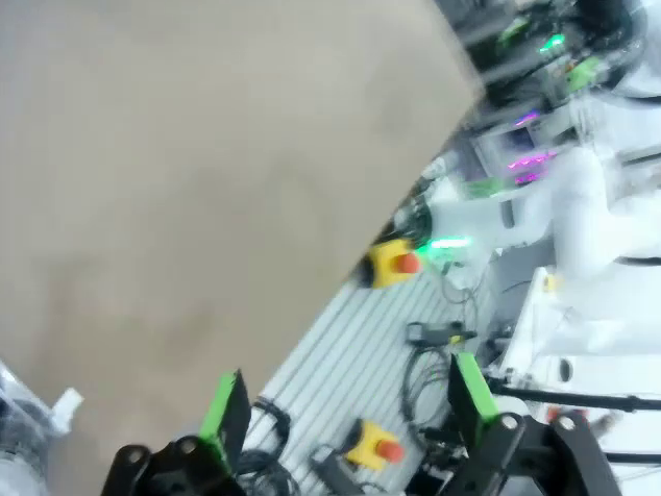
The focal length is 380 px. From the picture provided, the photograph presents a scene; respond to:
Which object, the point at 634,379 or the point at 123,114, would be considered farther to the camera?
the point at 634,379

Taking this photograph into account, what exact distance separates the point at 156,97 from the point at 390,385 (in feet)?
2.20

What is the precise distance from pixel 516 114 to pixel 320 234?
270.9 cm

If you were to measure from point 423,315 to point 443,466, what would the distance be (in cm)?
35.6

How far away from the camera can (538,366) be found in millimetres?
982

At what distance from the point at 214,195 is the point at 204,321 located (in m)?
0.14

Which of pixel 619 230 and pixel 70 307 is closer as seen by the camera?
pixel 70 307

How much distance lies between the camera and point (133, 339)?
0.33 metres

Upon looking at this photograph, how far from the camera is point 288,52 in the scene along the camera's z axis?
1.551ft

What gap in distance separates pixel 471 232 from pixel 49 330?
0.74 metres

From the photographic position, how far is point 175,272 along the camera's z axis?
36.6 cm

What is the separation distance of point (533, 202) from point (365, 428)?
0.53 metres

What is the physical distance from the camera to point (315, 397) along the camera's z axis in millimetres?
627

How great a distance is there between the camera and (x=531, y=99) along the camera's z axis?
242.9 cm

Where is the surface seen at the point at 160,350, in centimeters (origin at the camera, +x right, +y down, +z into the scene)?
(-17.4, 10.2, 34.6)

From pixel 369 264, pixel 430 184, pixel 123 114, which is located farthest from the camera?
pixel 430 184

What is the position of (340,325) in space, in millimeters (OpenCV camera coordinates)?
(18, 141, 676)

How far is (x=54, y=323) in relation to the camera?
0.28m

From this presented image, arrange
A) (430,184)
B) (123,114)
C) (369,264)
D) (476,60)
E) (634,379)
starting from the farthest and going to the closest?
(476,60) → (634,379) → (430,184) → (369,264) → (123,114)

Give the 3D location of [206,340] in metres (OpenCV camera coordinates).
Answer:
(-0.133, 0.097, 0.380)

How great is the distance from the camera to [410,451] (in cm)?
75.8

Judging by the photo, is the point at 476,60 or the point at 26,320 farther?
the point at 476,60

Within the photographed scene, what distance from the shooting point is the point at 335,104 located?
52.0 centimetres
